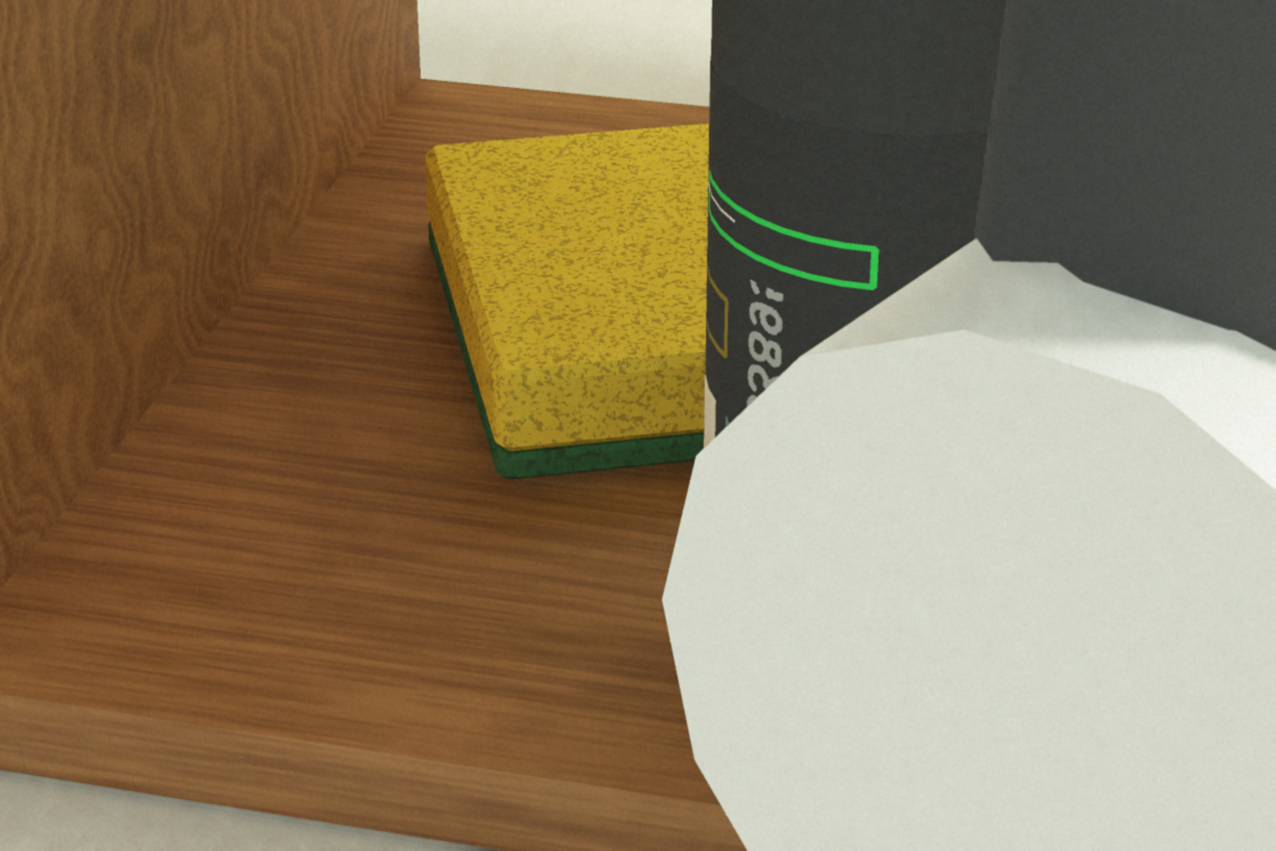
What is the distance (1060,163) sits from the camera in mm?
249

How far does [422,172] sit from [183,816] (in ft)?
0.761

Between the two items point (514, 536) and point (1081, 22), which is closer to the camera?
point (1081, 22)

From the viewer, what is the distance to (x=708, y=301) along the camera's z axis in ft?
1.382

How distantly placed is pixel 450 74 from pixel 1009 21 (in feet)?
1.618

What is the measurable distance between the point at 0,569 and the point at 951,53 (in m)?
0.212

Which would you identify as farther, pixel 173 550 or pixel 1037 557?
pixel 173 550

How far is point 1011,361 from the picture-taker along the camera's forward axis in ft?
0.782

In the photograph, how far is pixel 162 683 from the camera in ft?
1.490

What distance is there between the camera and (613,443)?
514 mm

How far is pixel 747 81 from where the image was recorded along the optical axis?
1.270ft

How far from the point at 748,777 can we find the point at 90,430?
25.9 cm

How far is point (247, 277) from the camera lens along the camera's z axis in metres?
0.585

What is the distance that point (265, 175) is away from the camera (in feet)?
1.930

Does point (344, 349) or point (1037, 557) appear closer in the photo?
point (1037, 557)

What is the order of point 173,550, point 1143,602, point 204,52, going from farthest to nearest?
point 204,52, point 173,550, point 1143,602

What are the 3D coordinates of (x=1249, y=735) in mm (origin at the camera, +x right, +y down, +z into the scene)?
(57, 29, 239)

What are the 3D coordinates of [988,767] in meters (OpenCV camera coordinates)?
(0.036, 0.035, 0.261)

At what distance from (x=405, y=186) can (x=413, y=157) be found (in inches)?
0.68

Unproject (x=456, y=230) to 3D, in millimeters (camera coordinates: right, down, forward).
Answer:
(-39, -42, 557)

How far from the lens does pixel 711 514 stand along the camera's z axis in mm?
271

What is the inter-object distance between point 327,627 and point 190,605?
0.027 meters

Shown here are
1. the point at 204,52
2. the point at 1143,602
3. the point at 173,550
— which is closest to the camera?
the point at 1143,602
